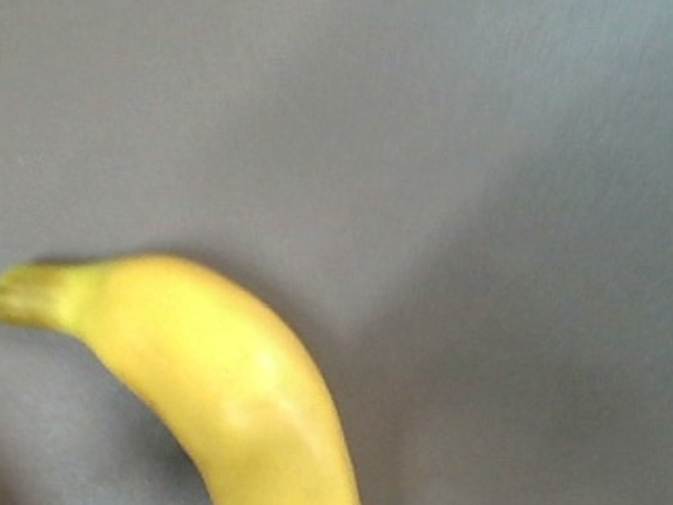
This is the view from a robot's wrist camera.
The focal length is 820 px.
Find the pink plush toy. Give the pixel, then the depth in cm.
The camera can't see the pink plush toy from here.

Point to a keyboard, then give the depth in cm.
I'd need a view that shows the keyboard, and this one doesn't.

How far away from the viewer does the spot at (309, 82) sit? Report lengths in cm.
22.6 cm

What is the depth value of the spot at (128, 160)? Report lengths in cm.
22.4 cm

